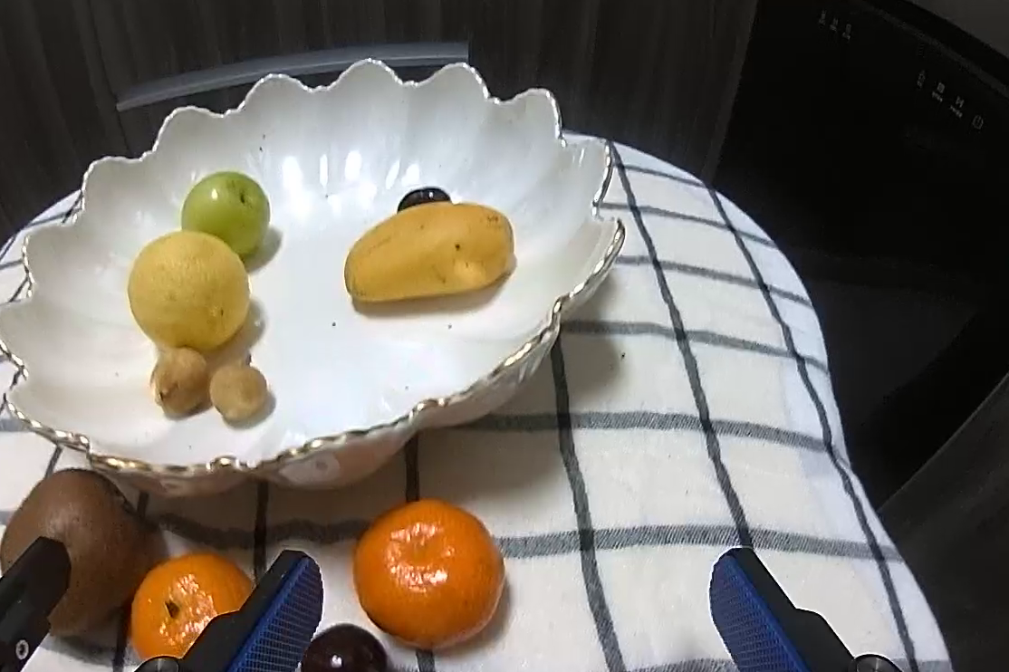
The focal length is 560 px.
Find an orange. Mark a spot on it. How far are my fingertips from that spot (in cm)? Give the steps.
Where the fingertips would meet: at (520, 556), depth ≈ 12.9 cm
Orange: at (427, 563), depth ≈ 15.1 cm
Ahead = object depth - fingertip depth = 15.1 - 12.9 = 2.2 cm
Right of the fingertips ≈ -2.6 cm
Down from the fingertips ≈ 0.9 cm
Straight-line distance = sqrt(ahead^2 + right^2 + down^2) = sqrt(2.2^2 + (-2.6)^2 + 0.9^2) = 3.5 cm
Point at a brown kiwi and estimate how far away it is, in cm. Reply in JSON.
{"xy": [71, 506], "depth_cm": 13.6}
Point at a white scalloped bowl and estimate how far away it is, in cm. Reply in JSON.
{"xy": [358, 379], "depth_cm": 22.4}
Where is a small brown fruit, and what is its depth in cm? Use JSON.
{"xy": [236, 388], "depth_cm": 19.6}
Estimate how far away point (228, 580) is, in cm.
14.6
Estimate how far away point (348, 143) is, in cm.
30.7
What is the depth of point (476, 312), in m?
0.246
